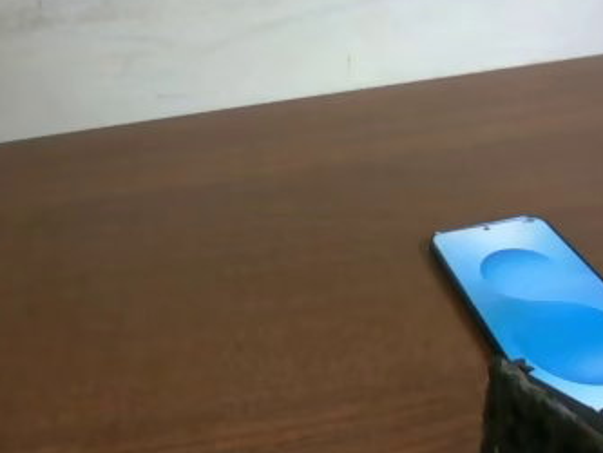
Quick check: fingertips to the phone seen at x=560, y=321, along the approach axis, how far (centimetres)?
About 17.3 centimetres.
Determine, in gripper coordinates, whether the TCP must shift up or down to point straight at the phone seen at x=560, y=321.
It's down in the gripper's frame.
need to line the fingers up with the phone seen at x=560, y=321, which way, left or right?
I'd say right.
